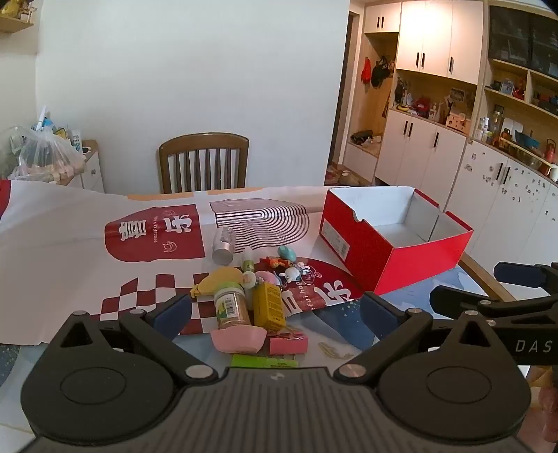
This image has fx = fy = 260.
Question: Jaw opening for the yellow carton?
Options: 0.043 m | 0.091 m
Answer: 0.043 m

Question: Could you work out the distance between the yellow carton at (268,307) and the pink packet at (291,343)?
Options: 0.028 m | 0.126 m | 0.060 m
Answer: 0.060 m

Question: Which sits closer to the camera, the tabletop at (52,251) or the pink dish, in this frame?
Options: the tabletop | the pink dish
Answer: the pink dish

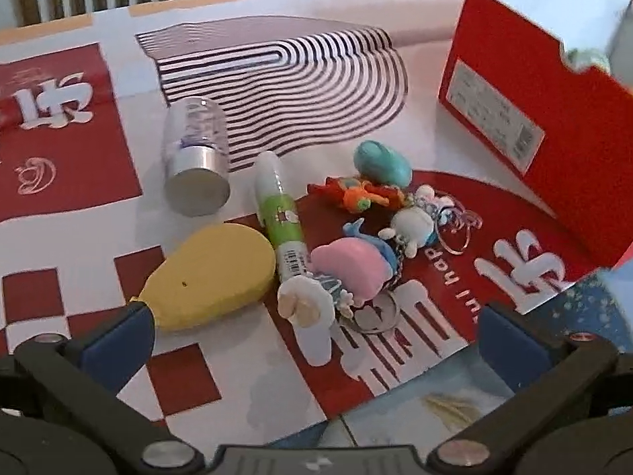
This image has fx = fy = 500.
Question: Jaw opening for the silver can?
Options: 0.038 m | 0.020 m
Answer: 0.038 m

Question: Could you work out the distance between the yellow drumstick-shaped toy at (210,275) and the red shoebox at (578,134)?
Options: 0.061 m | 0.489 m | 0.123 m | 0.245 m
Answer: 0.245 m

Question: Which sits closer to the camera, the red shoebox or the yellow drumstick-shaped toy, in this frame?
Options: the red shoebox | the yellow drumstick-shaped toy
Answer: the yellow drumstick-shaped toy

